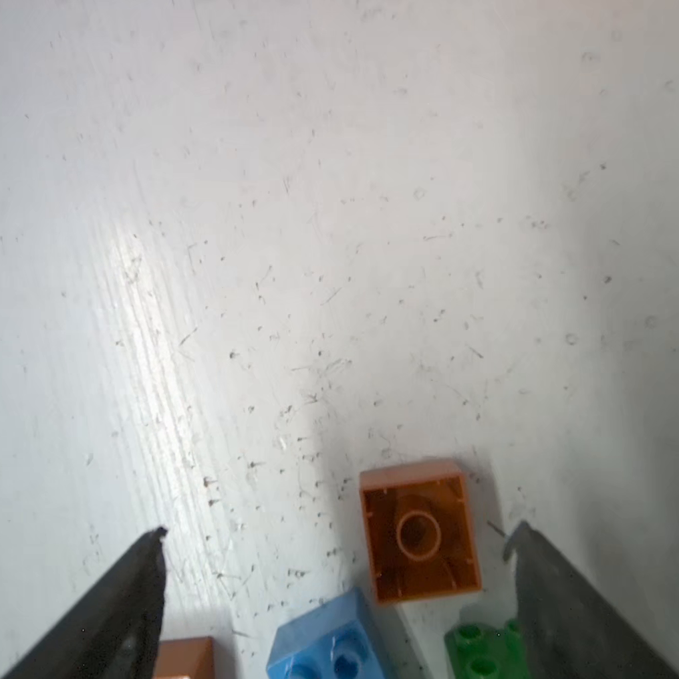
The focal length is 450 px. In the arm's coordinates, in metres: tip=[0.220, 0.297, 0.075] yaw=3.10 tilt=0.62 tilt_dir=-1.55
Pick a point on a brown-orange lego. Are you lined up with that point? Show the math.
Brown-orange lego: pixel (418, 518)
Spot straight below the gripper: (346, 479)
Offset right in the picture ≈ 0.022 m
Offset up in the picture ≈ -0.008 m
Picture right, in the arm's axes = (cos(yaw), sin(yaw)) = (cos(3.10), sin(3.10)) = (-0.999, 0.042)
Picture up, in the arm's axes = (-sin(yaw), cos(yaw)) = (-0.042, -0.999)
Move = offset right × picture right + offset up × picture up = 0.022 × (-0.999, 0.042) + (-0.008) × (-0.042, -0.999) = (-0.022, 0.009) m
Target = tip + move = (0.220, 0.297) + (-0.022, 0.009) = (0.198, 0.306) m
Distance to move = √((-0.022)² + 0.009²) = 0.024 m
Lined up (within 0.02 m)? 0.024 ≥ 0.02, so no
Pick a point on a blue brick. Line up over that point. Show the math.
Blue brick: pixel (328, 661)
Spot straight below the gripper: (346, 479)
Offset right in the picture ≈ -0.005 m
Offset up in the picture ≈ -0.045 m
Picture right, in the arm's axes = (cos(yaw), sin(yaw)) = (cos(3.10), sin(3.10)) = (-0.999, 0.042)
Picture up, in the arm's axes = (-sin(yaw), cos(yaw)) = (-0.042, -0.999)
Move = offset right × picture right + offset up × picture up = -0.005 × (-0.999, 0.042) + (-0.045) × (-0.042, -0.999) = (0.007, 0.045) m
Target = tip + move = (0.220, 0.297) + (0.007, 0.045) = (0.227, 0.342) m
Distance to move = √(0.007² + 0.045²) = 0.046 m
Lined up already (within 0.02 m)? 0.046 ≥ 0.02, so no
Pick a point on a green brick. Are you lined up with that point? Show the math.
Green brick: pixel (484, 649)
Spot straight below the gripper: (346, 479)
Offset right in the picture ≈ 0.043 m
Offset up in the picture ≈ -0.045 m
Picture right, in the arm's axes = (cos(yaw), sin(yaw)) = (cos(3.10), sin(3.10)) = (-0.999, 0.042)
Picture up, in the arm's axes = (-sin(yaw), cos(yaw)) = (-0.042, -0.999)
Move = offset right × picture right + offset up × picture up = 0.043 × (-0.999, 0.042) + (-0.045) × (-0.042, -0.999) = (-0.041, 0.047) m
Target = tip + move = (0.220, 0.297) + (-0.041, 0.047) = (0.179, 0.344) m
Distance to move = √((-0.041)² + 0.047²) = 0.062 m
Lined up (within 0.02 m)? 0.062 ≥ 0.02, so no
